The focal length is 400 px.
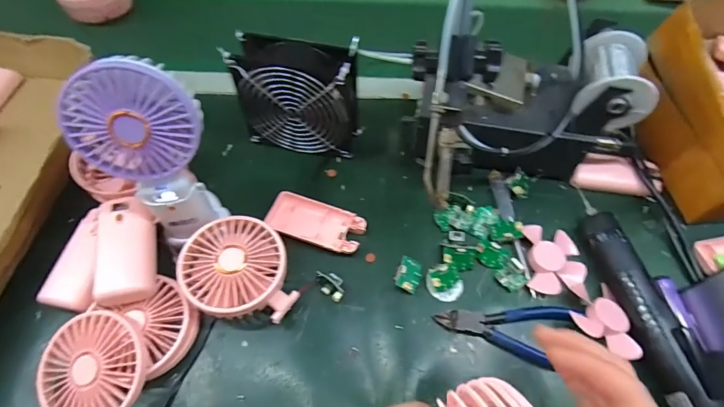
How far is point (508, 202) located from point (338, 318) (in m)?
0.211

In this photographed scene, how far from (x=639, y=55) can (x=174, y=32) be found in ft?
2.148

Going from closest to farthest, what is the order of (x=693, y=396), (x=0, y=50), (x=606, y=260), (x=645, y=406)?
1. (x=645, y=406)
2. (x=693, y=396)
3. (x=606, y=260)
4. (x=0, y=50)

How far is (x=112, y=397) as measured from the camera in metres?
0.317

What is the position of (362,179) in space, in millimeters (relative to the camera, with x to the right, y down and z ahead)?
(1, -27, 448)

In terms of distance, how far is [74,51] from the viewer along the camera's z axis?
18.88 inches

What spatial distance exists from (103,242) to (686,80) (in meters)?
0.574

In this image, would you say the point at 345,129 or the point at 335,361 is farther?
the point at 345,129

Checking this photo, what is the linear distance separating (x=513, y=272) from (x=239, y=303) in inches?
9.97

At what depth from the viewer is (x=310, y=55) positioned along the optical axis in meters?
0.411

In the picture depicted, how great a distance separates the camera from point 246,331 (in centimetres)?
36.8

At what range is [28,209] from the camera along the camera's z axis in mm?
375

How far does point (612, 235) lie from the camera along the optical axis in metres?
0.373

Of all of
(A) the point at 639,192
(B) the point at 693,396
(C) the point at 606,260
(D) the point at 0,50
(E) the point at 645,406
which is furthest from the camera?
(D) the point at 0,50

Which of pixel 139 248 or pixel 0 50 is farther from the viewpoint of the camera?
pixel 0 50

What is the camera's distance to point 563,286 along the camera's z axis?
37.4 centimetres

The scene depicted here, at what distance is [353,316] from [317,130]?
19.5 centimetres

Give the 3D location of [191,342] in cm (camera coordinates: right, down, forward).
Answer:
(-14.7, 12.1, 35.5)

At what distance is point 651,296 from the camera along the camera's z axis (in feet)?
1.125

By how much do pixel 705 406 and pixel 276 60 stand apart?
0.473 meters

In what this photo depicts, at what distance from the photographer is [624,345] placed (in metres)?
0.335

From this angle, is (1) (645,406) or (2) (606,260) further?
(2) (606,260)

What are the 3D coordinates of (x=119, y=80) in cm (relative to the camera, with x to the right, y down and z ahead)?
(-16.4, -8.3, 27.7)
